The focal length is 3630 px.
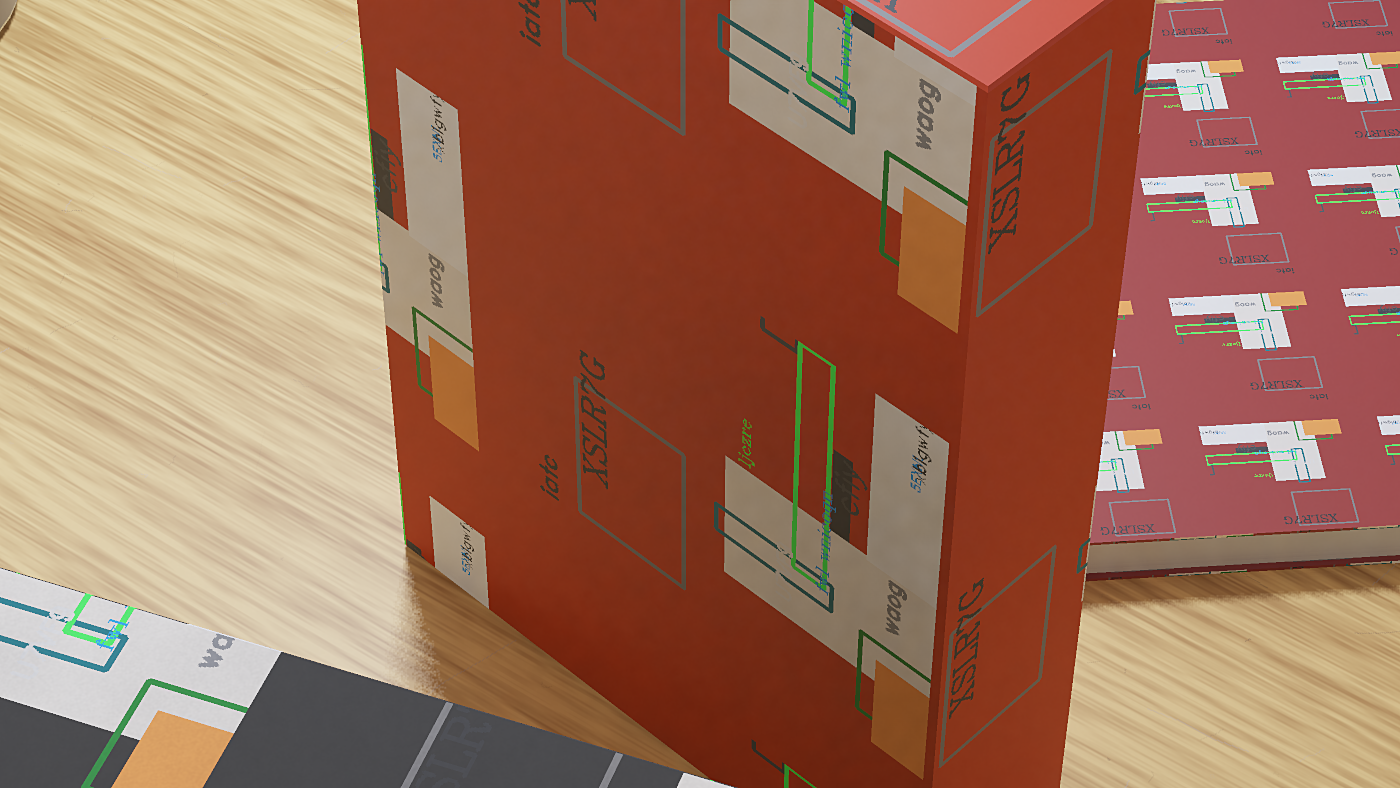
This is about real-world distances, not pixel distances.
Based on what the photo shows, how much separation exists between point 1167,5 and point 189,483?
34.3 centimetres

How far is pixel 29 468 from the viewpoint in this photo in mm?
1015

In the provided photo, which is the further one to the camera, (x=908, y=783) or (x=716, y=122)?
(x=908, y=783)

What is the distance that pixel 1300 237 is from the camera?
1.057 m

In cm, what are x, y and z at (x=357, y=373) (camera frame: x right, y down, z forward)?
(-9.8, -0.6, 104.1)

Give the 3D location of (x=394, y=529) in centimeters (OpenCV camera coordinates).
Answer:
(-8.4, 3.7, 100.0)

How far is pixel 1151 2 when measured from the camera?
2.398 feet

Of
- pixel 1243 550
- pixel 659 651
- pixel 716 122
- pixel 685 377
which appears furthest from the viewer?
pixel 1243 550

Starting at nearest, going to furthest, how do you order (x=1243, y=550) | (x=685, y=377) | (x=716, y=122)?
(x=716, y=122) < (x=685, y=377) < (x=1243, y=550)

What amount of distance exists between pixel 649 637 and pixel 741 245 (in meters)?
0.163

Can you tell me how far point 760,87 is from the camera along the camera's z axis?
75.3 cm

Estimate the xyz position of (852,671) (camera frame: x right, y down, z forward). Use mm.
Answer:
(36, 66, 858)

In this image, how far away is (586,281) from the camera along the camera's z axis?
848 millimetres

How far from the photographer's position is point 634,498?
888mm

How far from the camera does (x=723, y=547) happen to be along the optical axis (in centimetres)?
87.0

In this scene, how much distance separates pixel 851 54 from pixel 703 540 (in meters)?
0.185

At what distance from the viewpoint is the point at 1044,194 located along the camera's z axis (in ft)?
2.428

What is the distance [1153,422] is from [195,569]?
0.267 m

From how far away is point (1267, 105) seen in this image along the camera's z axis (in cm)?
109.6

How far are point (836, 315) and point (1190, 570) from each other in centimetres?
24.3

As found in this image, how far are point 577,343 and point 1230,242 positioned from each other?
10.45 inches

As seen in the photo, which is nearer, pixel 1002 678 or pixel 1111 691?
pixel 1002 678
